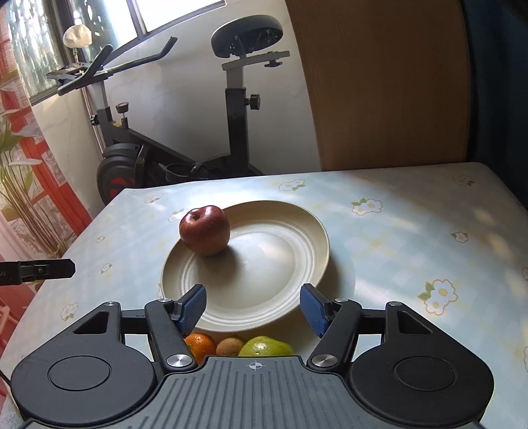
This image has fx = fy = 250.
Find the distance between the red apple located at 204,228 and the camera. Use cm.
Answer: 28.5 centimetres
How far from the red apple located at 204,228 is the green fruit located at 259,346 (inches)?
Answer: 6.2 inches
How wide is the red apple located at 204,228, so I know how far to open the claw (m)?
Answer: 0.061 metres
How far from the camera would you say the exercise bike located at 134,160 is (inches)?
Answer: 35.5 inches
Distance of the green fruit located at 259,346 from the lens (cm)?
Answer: 17.0 centimetres
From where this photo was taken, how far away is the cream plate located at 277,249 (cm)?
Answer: 29.5 centimetres
